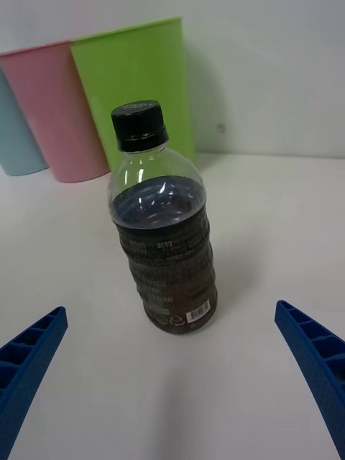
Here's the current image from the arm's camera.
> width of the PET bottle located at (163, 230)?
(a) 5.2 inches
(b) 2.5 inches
b
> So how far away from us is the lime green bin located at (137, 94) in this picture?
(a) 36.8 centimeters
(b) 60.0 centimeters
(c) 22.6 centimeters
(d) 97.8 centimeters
a
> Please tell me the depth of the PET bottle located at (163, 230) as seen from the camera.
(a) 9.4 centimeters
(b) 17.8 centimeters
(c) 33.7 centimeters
b
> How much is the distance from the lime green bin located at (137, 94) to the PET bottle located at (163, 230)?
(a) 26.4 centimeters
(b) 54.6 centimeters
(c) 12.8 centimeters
a
